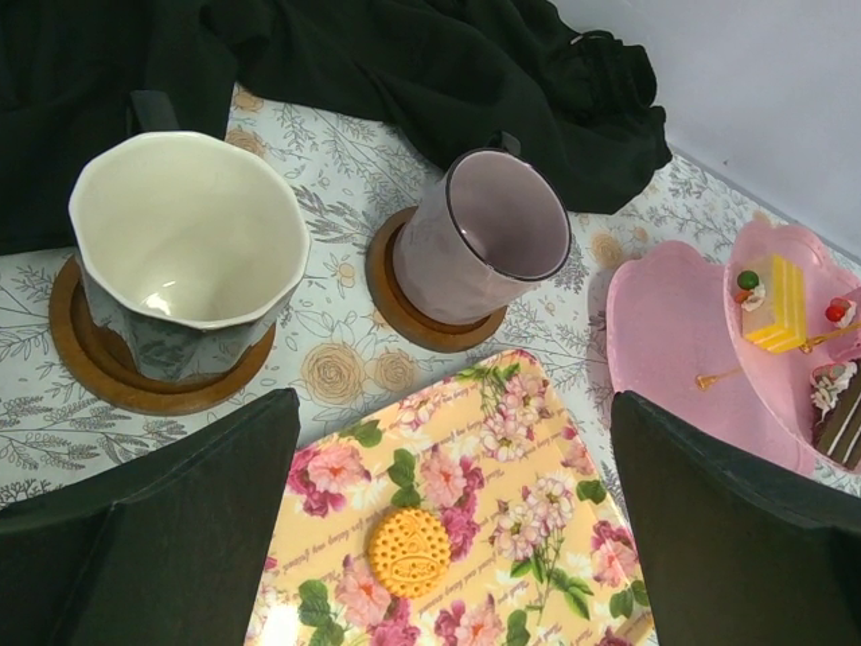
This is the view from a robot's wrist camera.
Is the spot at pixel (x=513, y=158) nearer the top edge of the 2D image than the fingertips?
yes
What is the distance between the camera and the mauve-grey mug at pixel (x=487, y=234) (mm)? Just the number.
405
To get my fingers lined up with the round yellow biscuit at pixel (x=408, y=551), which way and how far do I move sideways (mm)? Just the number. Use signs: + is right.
-29
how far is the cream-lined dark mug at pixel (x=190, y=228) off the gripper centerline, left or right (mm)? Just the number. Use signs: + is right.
-130
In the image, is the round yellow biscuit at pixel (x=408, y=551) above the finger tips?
no
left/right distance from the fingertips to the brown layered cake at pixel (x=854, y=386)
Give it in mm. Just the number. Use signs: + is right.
266
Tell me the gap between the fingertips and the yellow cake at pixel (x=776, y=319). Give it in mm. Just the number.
328
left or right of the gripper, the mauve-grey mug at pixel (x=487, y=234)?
right
